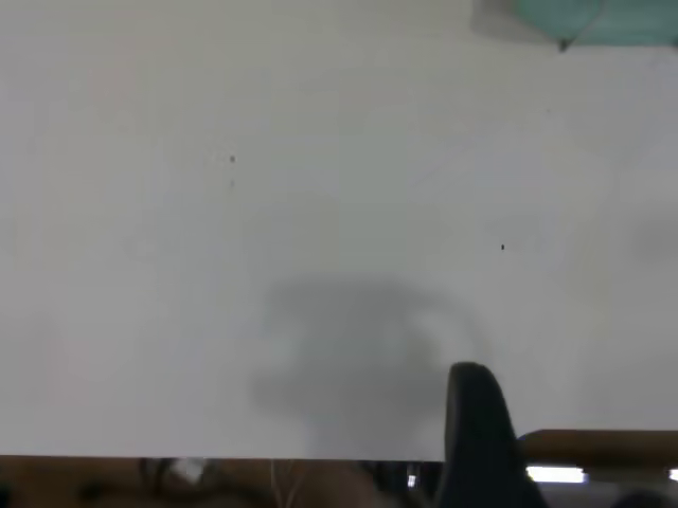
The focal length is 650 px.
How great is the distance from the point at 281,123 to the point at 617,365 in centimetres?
30.8

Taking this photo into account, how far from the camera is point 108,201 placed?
509 mm

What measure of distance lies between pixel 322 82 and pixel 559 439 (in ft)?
1.051

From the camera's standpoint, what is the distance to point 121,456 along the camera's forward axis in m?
0.500

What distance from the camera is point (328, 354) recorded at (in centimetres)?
49.1

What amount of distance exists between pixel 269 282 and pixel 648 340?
0.922 ft

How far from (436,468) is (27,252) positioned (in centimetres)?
35.6

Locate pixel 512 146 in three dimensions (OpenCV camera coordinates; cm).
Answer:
(12.4, -8.6, 48.6)

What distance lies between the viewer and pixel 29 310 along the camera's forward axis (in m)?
0.511

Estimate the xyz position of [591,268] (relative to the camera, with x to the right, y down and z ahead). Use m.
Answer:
(0.180, 0.005, 0.478)

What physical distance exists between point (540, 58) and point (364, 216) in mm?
175

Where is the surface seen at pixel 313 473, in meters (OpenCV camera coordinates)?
(-0.025, 0.159, 0.487)

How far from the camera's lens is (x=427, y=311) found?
48.6 cm

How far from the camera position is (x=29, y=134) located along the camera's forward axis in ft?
1.693

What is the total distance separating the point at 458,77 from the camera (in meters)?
0.491

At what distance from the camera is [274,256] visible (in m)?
0.497

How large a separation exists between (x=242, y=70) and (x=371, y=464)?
316mm

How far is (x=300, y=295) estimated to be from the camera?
49.4 centimetres
